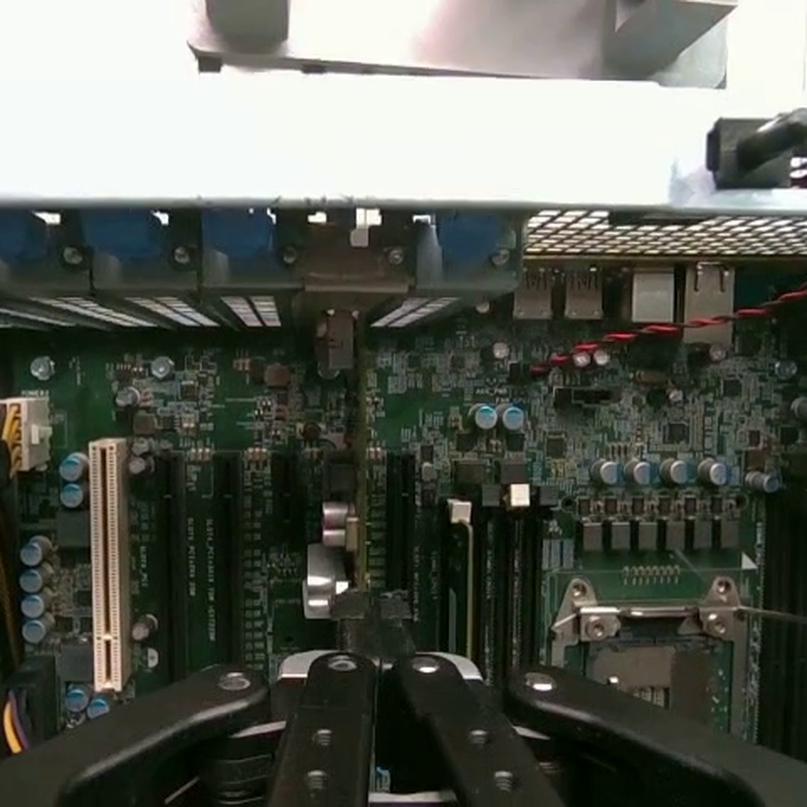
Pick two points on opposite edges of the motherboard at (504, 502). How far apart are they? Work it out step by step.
Real size ≈ 27.6 cm
Edges: (19, 494), (771, 507)
Size in pixels = √((771 - 19)² + (507 - 494)²) = 752 px
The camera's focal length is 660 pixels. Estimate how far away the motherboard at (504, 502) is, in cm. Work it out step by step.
Depth = focal length · real size / size in pixels = 660 · 27.6 / 752 = 24.2 cm
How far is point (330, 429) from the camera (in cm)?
23.8
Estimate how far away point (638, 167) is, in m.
0.087
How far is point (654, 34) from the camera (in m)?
0.233
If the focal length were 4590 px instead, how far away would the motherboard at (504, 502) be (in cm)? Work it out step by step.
Depth = focal length · real size / size in pixels = 4590 · 27.6 / 752 = 168.5 cm
